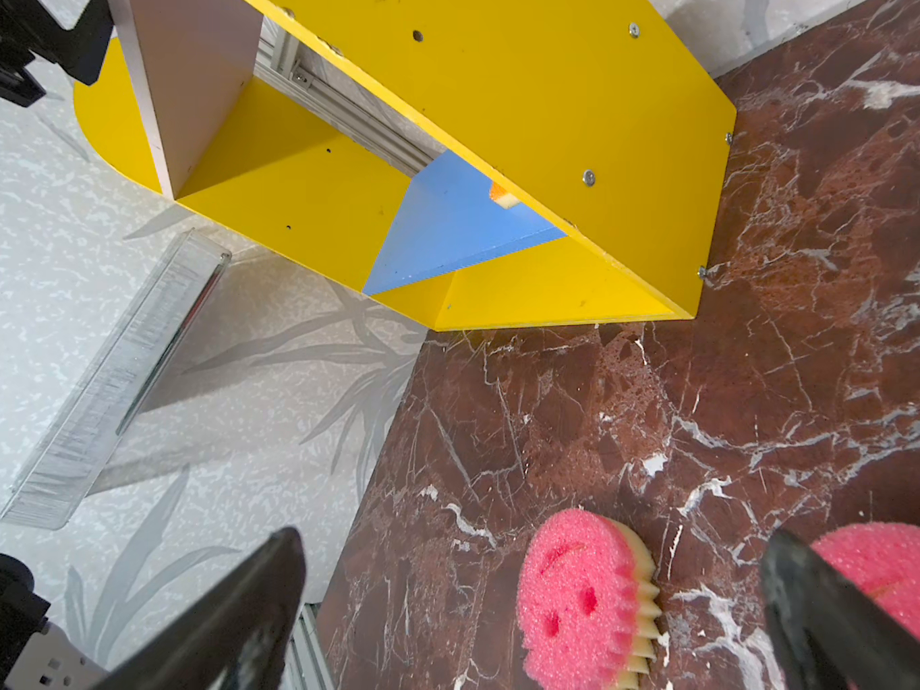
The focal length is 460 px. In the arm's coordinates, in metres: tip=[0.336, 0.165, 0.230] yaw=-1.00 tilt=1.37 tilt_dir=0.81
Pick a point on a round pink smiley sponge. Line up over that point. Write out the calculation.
Round pink smiley sponge: pixel (586, 610)
Spot straight below the gripper: (912, 665)
Gap right in the picture: about -0.157 m
Gap up in the picture: about 0.043 m
Picture right, in the arm's axes = (cos(yaw), sin(yaw)) = (cos(-1.00), sin(-1.00)) = (0.540, -0.841)
Picture up, in the arm's axes = (-sin(yaw), cos(yaw)) = (0.841, 0.540)
Move = gap right * picture right + gap up * picture up = -0.157 * (0.540, -0.841) + 0.043 * (0.841, 0.540) = (-0.049, 0.155) m
New position = tip + move = (0.336, 0.165) + (-0.049, 0.155) = (0.287, 0.320) m
Distance to move = sqrt((-0.049)^2 + 0.155^2) = 0.163 m
Lined up before moving (within 0.02 m)? 0.163 >= 0.02, so no
